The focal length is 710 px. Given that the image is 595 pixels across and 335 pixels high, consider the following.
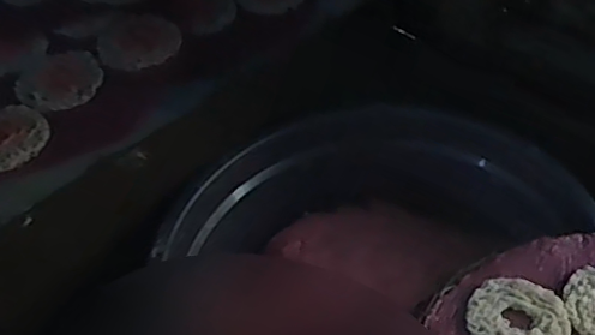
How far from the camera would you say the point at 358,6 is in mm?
837

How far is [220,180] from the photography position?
72.2 cm

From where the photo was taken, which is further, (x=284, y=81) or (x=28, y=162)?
(x=284, y=81)

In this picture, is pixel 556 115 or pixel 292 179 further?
pixel 556 115

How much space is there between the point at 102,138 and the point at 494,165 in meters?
0.392

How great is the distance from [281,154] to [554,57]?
0.423 m

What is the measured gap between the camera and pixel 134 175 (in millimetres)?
675

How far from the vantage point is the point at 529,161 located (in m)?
0.710

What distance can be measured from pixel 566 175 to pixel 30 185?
490 millimetres

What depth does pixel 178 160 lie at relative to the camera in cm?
73.5

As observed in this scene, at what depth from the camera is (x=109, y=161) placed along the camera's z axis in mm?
637

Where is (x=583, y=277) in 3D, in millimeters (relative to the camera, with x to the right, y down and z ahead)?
(243, 94, 573)

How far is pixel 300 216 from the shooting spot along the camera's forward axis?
2.667 feet

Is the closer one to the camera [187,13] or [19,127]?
[19,127]

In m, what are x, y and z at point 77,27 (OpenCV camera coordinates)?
(-0.223, -0.143, 0.779)

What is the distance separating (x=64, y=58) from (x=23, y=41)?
39 millimetres

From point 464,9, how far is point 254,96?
1.047 feet

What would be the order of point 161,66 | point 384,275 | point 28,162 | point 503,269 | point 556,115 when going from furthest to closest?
1. point 556,115
2. point 384,275
3. point 161,66
4. point 28,162
5. point 503,269

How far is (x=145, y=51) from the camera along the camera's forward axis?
0.723 metres

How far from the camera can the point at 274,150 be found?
76.0cm

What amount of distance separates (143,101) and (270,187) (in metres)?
0.169

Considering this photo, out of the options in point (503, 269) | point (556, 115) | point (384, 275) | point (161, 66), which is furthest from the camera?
point (556, 115)

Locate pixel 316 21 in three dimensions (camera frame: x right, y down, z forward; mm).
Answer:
(22, -159, 789)
